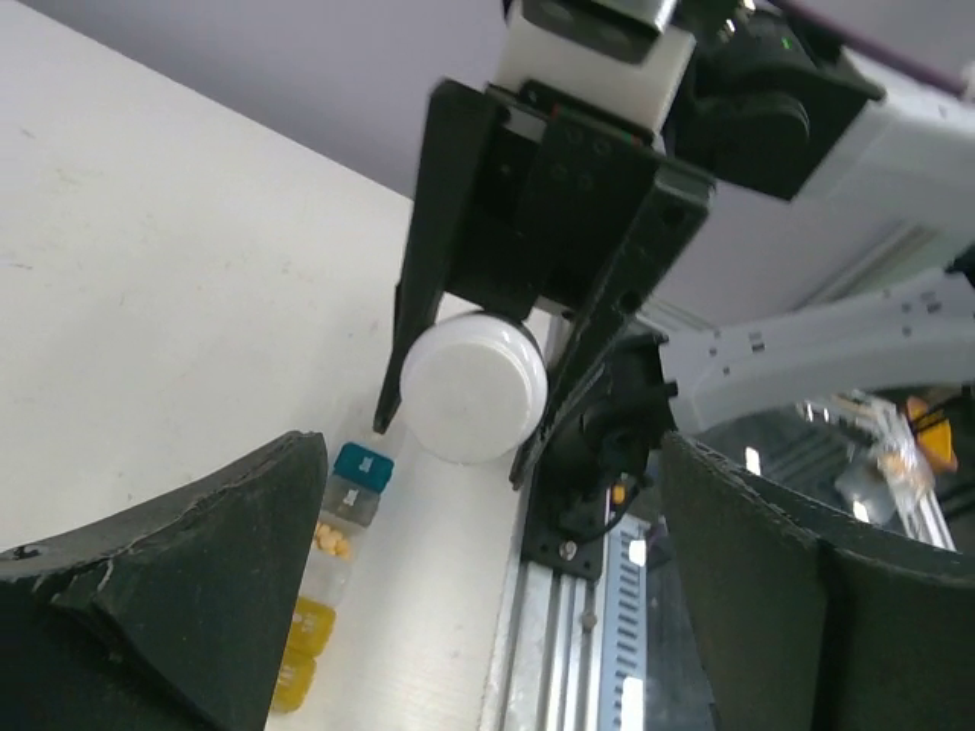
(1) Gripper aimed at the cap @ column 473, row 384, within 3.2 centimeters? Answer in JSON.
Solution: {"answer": true}
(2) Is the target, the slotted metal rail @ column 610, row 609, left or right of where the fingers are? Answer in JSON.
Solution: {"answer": "right"}
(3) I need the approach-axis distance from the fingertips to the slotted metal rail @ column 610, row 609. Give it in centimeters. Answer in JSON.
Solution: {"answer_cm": 7.7}
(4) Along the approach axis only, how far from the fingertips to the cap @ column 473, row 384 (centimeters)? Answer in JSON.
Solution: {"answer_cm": 3.0}
